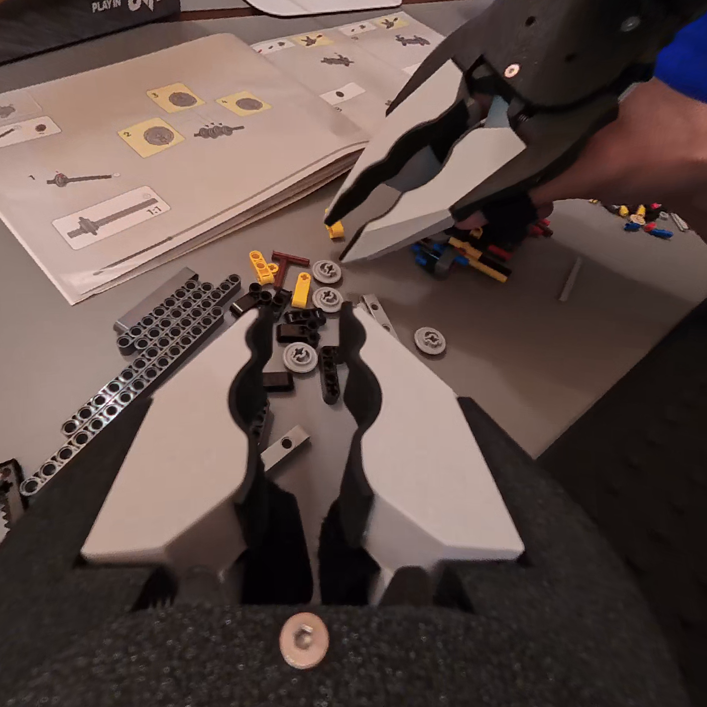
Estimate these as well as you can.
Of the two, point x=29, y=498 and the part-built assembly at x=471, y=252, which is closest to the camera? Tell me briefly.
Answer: Should be point x=29, y=498.
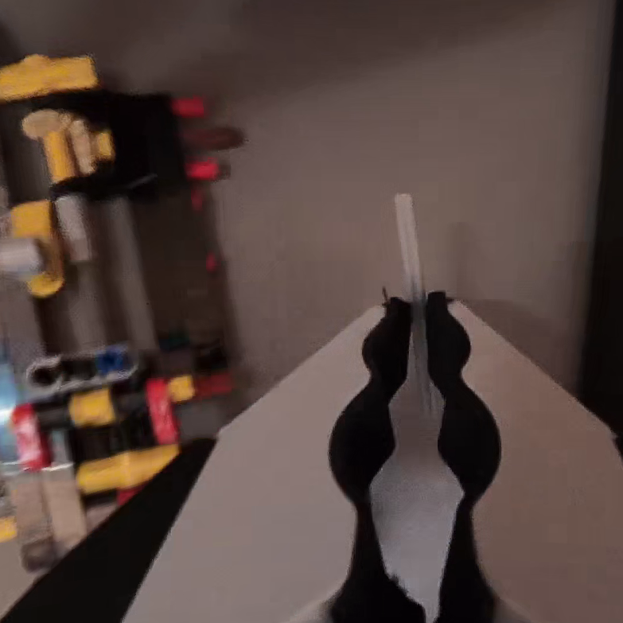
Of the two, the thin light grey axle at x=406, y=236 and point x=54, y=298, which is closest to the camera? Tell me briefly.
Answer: Should be the thin light grey axle at x=406, y=236.
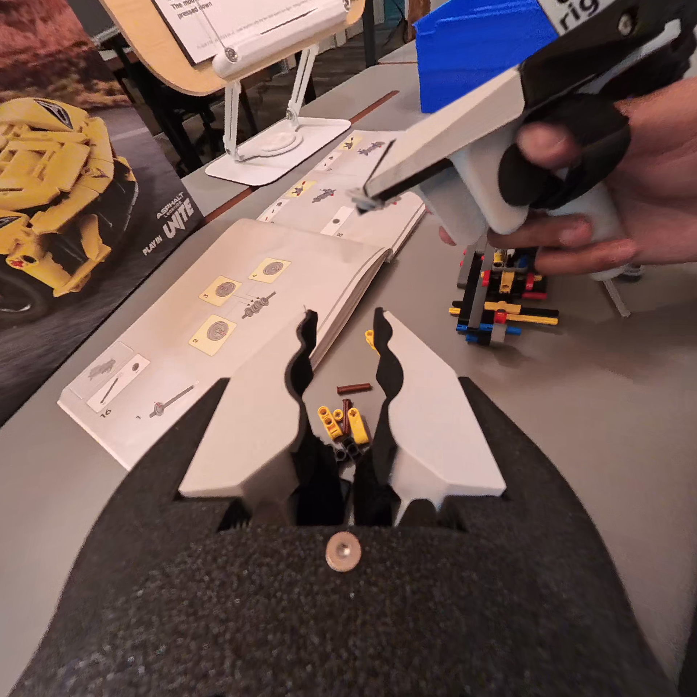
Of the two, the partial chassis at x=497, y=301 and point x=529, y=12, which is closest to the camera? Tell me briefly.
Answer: Should be the partial chassis at x=497, y=301.
